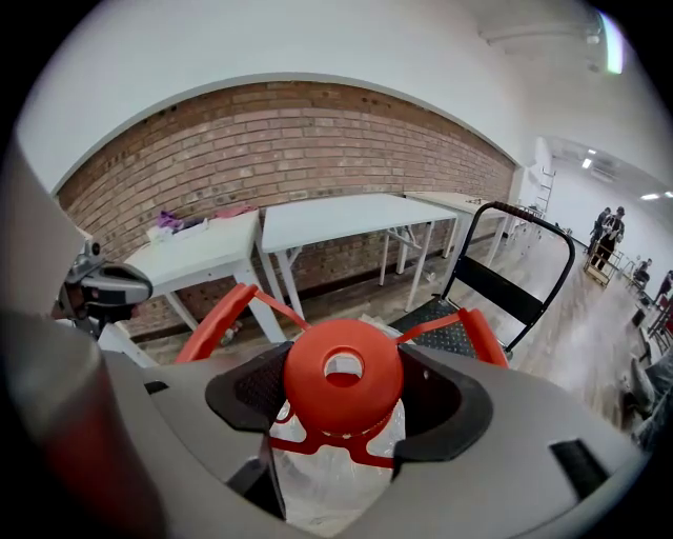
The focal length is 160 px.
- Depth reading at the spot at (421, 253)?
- Around 84.6 cm.
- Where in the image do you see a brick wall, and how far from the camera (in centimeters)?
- (263, 158), 69.8 cm
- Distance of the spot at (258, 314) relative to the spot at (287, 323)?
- About 64.5 cm.
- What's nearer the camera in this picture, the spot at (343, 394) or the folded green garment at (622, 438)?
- I can't find the folded green garment in this picture.
